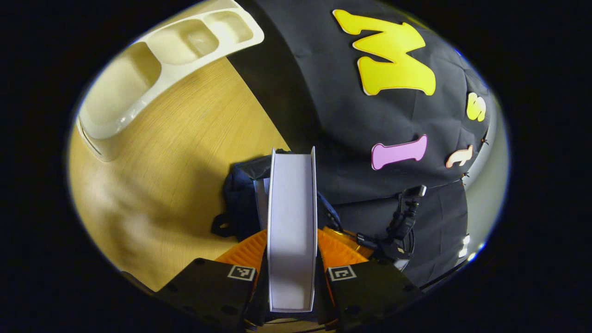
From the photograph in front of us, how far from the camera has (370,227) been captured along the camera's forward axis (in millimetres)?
775

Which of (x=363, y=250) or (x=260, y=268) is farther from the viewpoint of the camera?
(x=363, y=250)

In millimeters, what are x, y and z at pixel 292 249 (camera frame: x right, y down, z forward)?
(-3, 71, 100)

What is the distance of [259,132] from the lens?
0.440 meters

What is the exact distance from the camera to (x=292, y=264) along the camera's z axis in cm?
9.3

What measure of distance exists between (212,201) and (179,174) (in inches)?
3.64

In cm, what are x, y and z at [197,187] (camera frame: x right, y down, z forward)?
(-17.8, 3.6, 22.5)

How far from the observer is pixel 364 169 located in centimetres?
66.2

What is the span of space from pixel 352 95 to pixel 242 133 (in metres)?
0.338

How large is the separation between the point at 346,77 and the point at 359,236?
1.451ft

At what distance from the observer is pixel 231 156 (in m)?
0.323

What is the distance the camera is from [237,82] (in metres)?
0.339

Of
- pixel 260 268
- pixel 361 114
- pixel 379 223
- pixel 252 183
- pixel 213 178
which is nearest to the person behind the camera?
pixel 260 268

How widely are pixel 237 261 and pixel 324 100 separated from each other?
0.451 metres

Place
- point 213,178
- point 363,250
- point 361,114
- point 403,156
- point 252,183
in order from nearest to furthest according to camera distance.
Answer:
1. point 363,250
2. point 213,178
3. point 252,183
4. point 361,114
5. point 403,156

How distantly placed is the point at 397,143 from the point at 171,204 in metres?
0.720

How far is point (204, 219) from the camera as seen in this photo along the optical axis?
224 mm

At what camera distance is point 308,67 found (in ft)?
0.985

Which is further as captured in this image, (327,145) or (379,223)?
(379,223)

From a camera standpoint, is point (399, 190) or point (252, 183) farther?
point (399, 190)

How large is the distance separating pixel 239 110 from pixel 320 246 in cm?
39.7

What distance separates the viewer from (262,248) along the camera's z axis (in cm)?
10.1

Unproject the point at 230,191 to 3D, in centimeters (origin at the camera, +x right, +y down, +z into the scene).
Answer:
(-13.5, 5.1, 28.1)
